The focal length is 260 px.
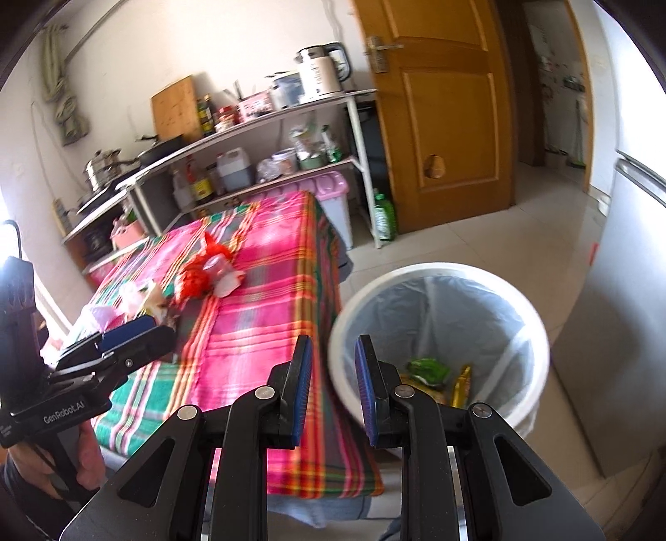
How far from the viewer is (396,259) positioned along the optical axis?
1.139m

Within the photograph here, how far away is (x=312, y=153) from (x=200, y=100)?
2.379 feet

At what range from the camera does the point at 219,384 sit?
0.678 ft

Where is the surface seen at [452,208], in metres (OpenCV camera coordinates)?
(0.641, -0.382, 1.218)

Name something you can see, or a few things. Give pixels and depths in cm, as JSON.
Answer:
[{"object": "white bin", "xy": [537, 333], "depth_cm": 21.1}]

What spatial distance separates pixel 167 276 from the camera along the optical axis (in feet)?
1.341

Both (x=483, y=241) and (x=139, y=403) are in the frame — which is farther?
(x=483, y=241)

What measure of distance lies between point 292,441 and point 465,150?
137.5 centimetres

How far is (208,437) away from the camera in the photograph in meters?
0.062

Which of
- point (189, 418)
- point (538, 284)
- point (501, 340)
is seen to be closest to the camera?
point (189, 418)

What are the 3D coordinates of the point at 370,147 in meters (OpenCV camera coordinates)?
(0.188, -0.633, 1.099)

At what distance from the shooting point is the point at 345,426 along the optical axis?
215mm

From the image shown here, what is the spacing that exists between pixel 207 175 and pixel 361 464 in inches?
55.73

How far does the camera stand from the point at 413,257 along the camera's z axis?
3.680ft

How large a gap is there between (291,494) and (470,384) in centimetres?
32.2

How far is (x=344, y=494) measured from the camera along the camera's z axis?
0.512 feet

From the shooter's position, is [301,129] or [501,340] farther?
[301,129]

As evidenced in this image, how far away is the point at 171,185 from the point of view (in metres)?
1.184
